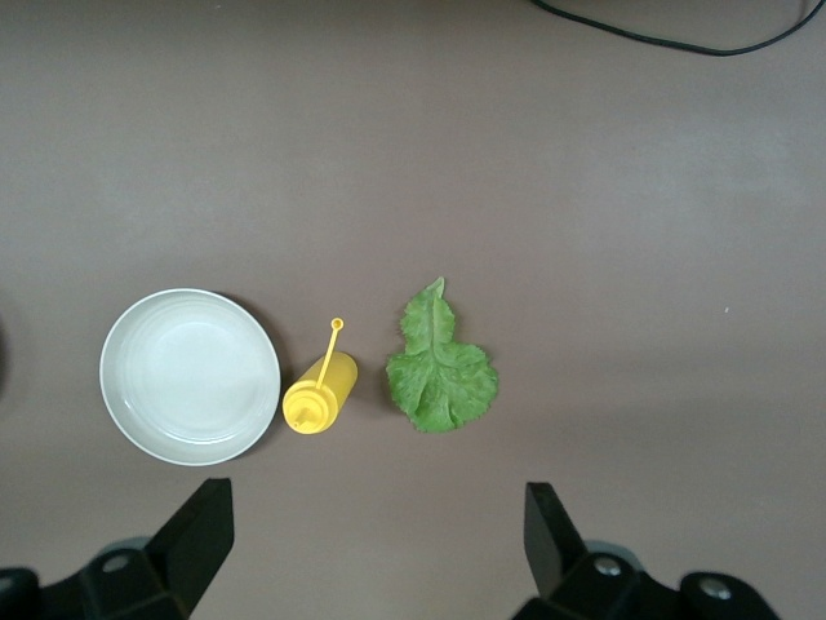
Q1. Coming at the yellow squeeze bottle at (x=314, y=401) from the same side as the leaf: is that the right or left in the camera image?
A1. Right.

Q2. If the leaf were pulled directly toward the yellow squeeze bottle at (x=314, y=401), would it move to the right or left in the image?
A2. Left.

